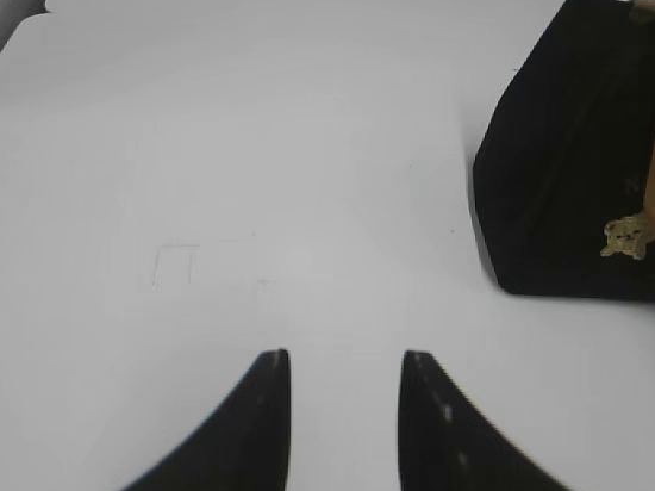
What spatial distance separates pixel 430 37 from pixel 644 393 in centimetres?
41.6

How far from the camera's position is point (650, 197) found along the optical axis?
350mm

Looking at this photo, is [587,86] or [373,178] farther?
[373,178]

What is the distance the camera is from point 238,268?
43.1 cm

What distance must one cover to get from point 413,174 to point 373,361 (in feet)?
0.59

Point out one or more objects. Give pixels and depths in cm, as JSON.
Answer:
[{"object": "black bag", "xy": [572, 172], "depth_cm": 35.5}]

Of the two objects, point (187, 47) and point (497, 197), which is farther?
point (187, 47)

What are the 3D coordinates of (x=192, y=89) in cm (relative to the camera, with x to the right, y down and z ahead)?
(-12.9, -14.8, 55.9)

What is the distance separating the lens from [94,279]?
1.393ft

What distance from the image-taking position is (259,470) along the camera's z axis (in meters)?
0.08

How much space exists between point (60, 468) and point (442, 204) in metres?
0.33

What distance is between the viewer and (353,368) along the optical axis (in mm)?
387

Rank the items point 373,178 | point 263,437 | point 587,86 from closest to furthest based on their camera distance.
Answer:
point 263,437 → point 587,86 → point 373,178

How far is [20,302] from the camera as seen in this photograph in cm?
41.4

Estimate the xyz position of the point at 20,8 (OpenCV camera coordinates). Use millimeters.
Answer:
(-342, -264, 660)

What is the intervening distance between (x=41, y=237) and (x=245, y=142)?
0.18m

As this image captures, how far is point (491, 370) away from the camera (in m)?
0.39

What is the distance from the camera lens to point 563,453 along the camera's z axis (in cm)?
35.5
